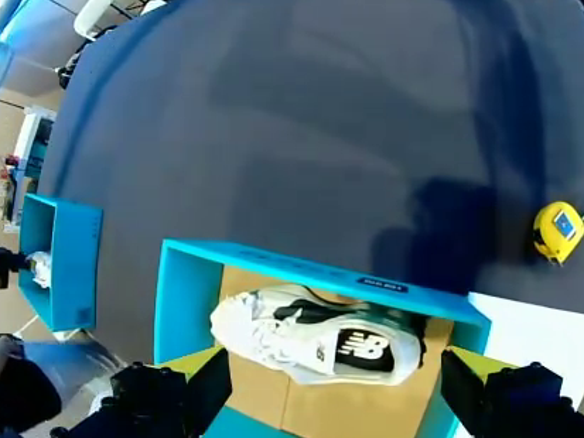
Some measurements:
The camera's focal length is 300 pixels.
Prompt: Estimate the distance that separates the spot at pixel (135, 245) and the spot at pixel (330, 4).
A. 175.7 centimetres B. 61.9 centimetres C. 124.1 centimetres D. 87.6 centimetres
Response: B. 61.9 centimetres

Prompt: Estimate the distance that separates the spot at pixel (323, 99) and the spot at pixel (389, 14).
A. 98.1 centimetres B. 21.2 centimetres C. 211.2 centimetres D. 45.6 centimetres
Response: B. 21.2 centimetres

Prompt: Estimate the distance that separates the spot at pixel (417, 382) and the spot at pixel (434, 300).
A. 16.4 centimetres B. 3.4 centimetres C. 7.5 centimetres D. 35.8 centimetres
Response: A. 16.4 centimetres

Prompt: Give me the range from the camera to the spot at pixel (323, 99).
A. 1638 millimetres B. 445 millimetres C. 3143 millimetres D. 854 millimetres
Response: B. 445 millimetres

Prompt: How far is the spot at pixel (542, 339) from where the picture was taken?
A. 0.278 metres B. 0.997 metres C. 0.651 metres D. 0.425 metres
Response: A. 0.278 metres

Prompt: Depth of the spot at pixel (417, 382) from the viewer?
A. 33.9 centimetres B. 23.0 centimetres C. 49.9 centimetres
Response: A. 33.9 centimetres

